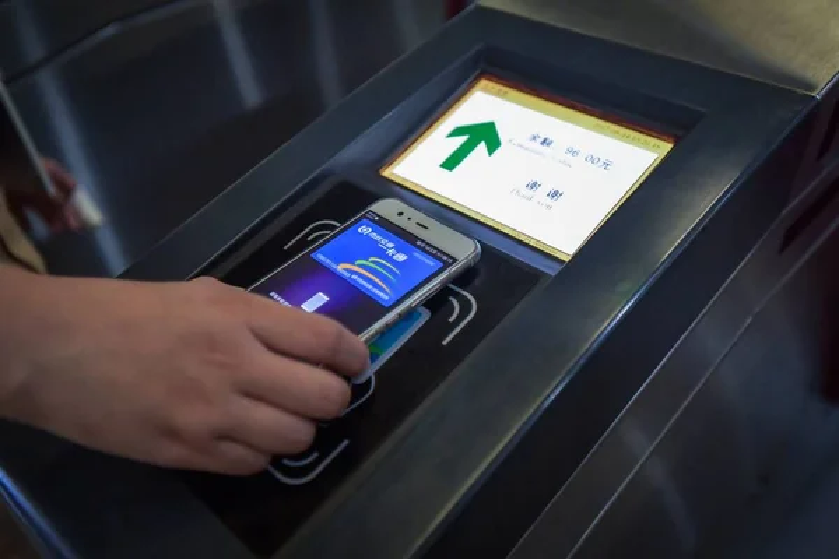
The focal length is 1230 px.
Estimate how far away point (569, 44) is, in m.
0.647
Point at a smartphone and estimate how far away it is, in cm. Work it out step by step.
Location: (372, 267)
Edge pixels: (249, 289), (473, 239)
Size in the image = sqrt((473 - 249)^2 + (289 - 239)^2) = 230 px
Real size ≈ 10.7 cm
Depth = focal length * real size / size in the image = 1230 * 10.7 / 230 = 57.2 cm
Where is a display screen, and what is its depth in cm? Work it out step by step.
Location: (527, 164)
Edge pixels: (402, 153), (645, 175)
Size in the image = sqrt((645 - 402)^2 + (175 - 153)^2) = 244 px
Real size ≈ 12.2 cm
Depth = focal length * real size / size in the image = 1230 * 12.2 / 244 = 61.5 cm
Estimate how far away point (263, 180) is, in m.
0.633
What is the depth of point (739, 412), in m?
0.678
